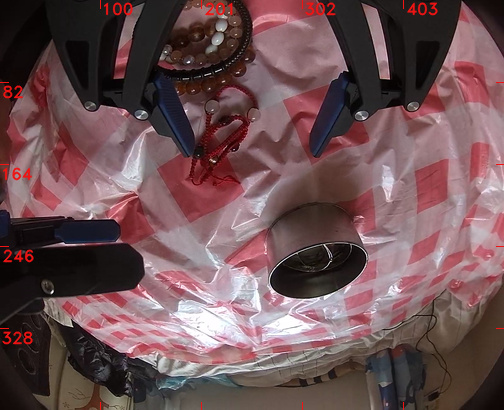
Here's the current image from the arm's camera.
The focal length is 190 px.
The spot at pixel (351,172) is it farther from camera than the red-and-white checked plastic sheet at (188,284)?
no

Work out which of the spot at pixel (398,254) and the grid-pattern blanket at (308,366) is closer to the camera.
spot at pixel (398,254)

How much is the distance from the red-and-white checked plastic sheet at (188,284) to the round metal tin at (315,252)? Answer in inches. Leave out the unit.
6.5

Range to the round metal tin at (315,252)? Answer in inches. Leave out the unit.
7.9

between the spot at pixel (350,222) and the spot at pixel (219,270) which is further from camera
spot at pixel (219,270)

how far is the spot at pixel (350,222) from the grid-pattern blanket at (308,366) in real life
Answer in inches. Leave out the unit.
28.1

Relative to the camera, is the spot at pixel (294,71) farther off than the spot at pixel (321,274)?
no

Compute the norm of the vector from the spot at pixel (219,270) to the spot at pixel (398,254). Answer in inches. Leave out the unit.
9.2

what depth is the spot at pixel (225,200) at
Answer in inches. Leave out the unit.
6.2

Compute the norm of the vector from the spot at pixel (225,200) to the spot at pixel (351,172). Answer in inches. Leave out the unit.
4.3

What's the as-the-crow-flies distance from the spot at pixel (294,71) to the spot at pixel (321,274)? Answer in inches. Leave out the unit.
8.1

